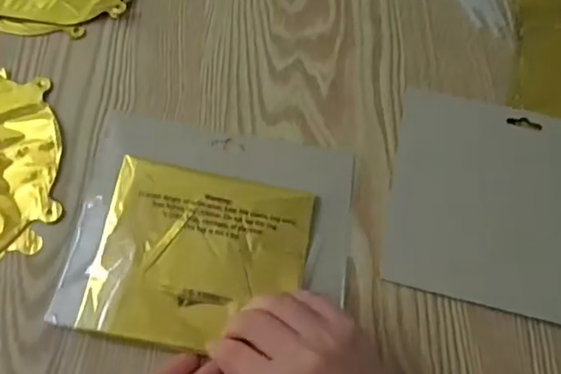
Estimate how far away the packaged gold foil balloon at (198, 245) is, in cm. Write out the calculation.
Opposite edges: (77, 220), (347, 268)
True span ≈ 19.5 cm
Apparent span = √((347 - 77)² + (268 - 220)²) = 274 px
Focal length ≈ 560 px
Depth = focal length · true span / apparent span = 560 · 19.5 / 274 = 39.9 cm
